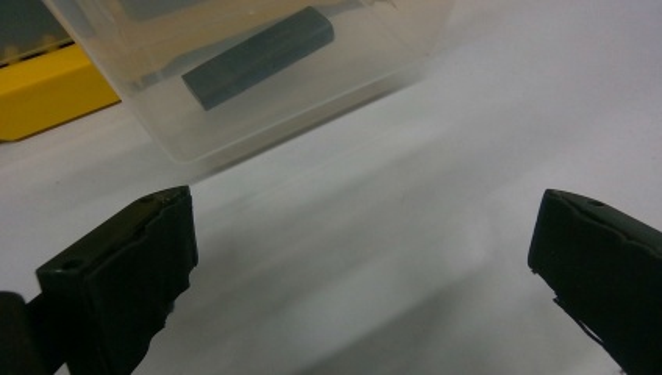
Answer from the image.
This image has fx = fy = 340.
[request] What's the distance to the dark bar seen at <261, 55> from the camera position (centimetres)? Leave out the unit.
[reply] 13.4
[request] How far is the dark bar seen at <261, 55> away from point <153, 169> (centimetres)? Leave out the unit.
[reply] 6.7
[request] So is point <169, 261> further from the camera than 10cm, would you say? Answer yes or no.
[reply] No
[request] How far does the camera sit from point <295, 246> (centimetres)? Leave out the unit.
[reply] 12.8
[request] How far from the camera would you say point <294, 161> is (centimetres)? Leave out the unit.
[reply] 14.6
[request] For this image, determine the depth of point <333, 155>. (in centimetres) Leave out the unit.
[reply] 14.7
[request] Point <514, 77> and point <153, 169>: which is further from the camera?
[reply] point <514, 77>
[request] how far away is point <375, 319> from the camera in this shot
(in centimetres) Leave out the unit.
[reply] 11.6
